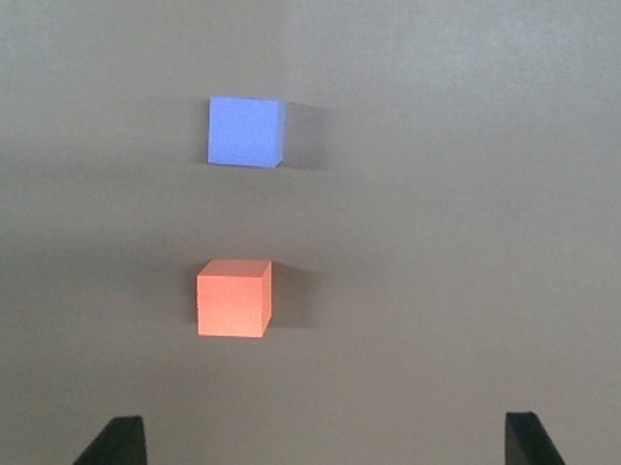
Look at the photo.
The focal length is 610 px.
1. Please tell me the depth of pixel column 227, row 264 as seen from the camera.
approx. 63.4cm
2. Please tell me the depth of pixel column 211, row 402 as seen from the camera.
approx. 69.2cm
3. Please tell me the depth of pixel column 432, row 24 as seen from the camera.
approx. 57.4cm
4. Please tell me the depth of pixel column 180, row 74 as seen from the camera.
approx. 61.1cm
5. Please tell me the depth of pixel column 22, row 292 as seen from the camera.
approx. 68.3cm
